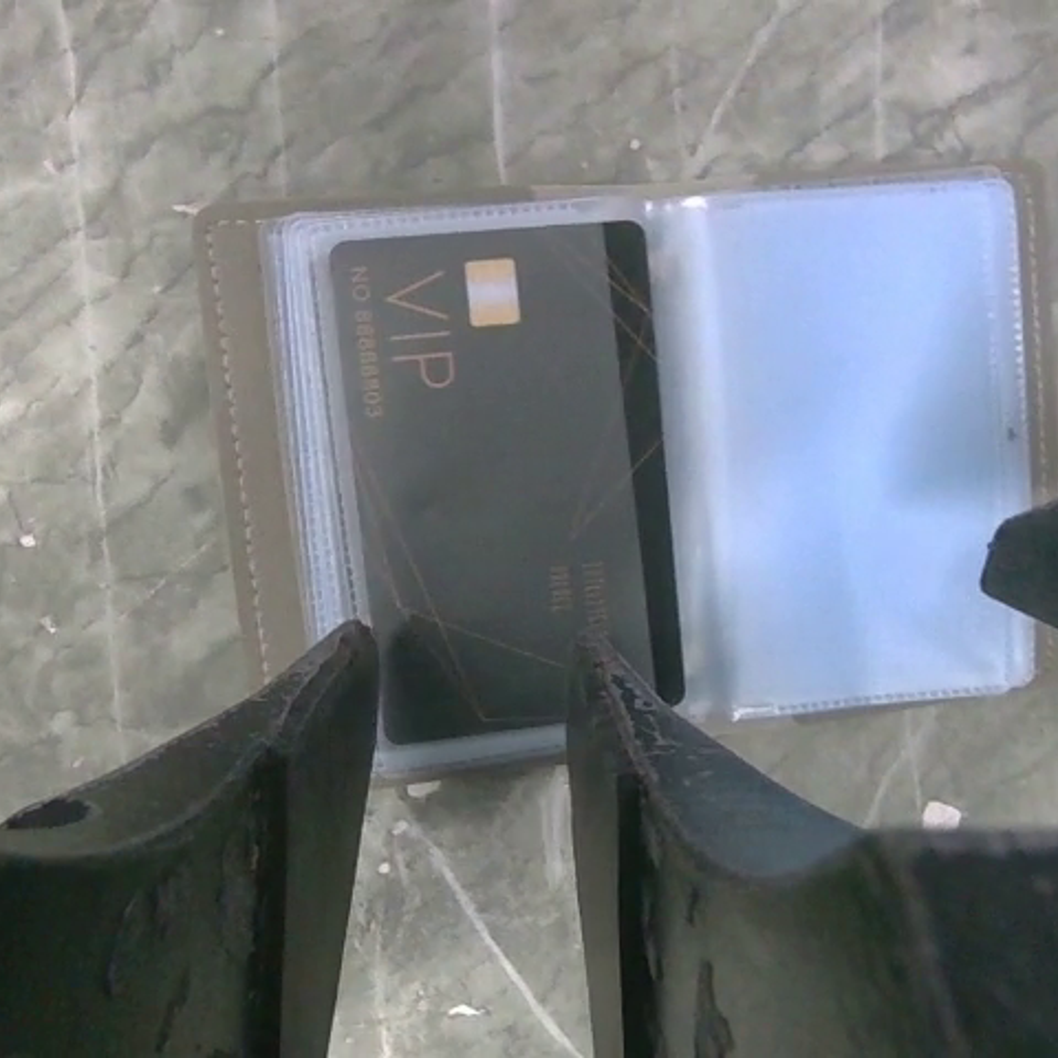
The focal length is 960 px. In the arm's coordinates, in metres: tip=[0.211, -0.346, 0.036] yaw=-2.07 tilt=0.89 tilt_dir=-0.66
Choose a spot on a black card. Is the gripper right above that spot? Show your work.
Black card: pixel (503, 486)
Going straight down, the gripper lands at: (457, 635)
Offset right in the image ≈ 0.008 m
Offset up in the image ≈ 0.026 m
Image right, in the arm's axes = (cos(yaw), sin(yaw)) = (cos(-2.07), sin(-2.07)) = (-0.479, -0.878)
Image up, in the arm's axes = (-sin(yaw), cos(yaw)) = (0.878, -0.479)
Move = offset right × image right + offset up × image up = 0.008 × (-0.479, -0.878) + 0.026 × (0.878, -0.479) = (0.019, -0.019) m
Goal = tip + move = (0.211, -0.346) + (0.019, -0.019) = (0.230, -0.365) m
Distance to move = √(0.019² + (-0.019)²) = 0.027 m
Lined up (within 0.02 m)? 0.027 ≥ 0.02, so no
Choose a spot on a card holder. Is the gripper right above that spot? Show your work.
Card holder: pixel (854, 441)
Going straight down, the gripper lands at: (457, 635)
Offset right in the image ≈ 0.074 m
Offset up in the image ≈ 0.036 m
Image right, in the arm's axes = (cos(yaw), sin(yaw)) = (cos(-2.07), sin(-2.07)) = (-0.479, -0.878)
Image up, in the arm's axes = (-sin(yaw), cos(yaw)) = (0.878, -0.479)
Move = offset right × image right + offset up × image up = 0.074 × (-0.479, -0.878) + 0.036 × (0.878, -0.479) = (-0.004, -0.082) m
Goal = tip + move = (0.211, -0.346) + (-0.004, -0.082) = (0.207, -0.428) m
Distance to move = √((-0.004)² + (-0.082)²) = 0.082 m
Lined up (within 0.02 m)? 0.082 ≥ 0.02, so no
